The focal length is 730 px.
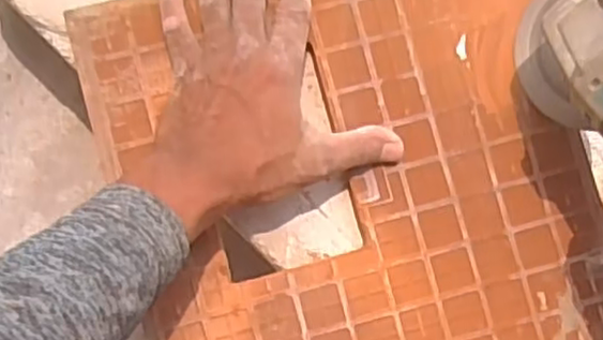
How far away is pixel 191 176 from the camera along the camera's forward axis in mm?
397

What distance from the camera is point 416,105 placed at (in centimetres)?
46.6

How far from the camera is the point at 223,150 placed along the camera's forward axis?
409 mm

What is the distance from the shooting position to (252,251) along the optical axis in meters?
0.466

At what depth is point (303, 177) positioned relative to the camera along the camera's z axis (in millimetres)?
423

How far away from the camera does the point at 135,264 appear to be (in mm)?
355

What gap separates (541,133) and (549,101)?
0.022 m

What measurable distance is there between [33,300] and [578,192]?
32.9cm

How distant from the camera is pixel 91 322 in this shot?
333 millimetres

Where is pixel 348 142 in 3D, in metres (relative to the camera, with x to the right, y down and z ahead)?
(0.029, -0.016, 0.440)

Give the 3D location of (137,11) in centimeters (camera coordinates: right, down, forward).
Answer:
(-10.2, -9.9, 47.2)

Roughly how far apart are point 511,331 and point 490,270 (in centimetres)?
4.0

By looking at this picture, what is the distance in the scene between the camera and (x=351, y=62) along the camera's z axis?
0.471 meters

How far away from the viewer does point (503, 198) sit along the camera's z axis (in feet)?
1.505

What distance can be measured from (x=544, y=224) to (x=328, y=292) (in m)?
0.145

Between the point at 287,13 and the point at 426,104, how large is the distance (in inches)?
4.11

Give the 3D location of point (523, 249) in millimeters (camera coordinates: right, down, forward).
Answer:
(141, 51, 454)
